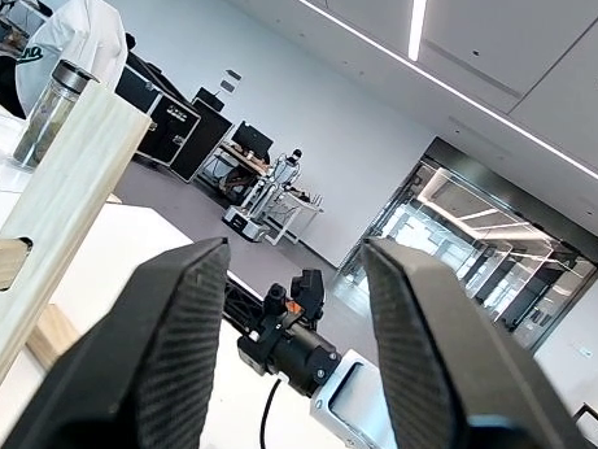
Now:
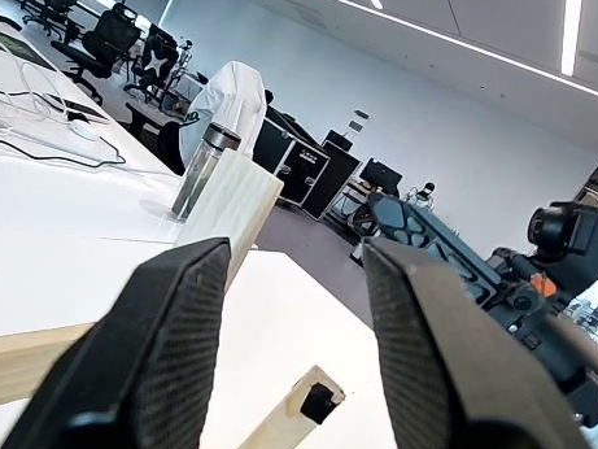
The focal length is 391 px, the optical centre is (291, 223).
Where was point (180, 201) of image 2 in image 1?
[25, 147]
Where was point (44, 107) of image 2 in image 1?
out of view
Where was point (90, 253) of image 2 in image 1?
out of view
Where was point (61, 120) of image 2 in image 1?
out of view
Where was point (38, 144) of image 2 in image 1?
out of view
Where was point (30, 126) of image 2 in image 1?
out of view
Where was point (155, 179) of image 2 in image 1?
out of view
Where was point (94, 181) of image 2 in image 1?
out of view
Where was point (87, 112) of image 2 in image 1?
out of view
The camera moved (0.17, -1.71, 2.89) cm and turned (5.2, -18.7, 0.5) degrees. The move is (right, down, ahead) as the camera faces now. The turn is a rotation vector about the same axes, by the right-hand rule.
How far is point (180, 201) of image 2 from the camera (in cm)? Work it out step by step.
Same point in image 1: (25, 147)
Lens distortion: small
Corrected for the turn = (25, 147) rotated by (-5.2, 18.7, -0.5) degrees = (184, 193)
Shift in y = 193 - 201 = -8 px, too small to triangulate
Depth by eye ~ 73.8 cm
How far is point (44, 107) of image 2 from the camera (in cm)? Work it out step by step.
Same point in image 1: out of view, so can't triangulate
Depth by eye ~ 87.8 cm
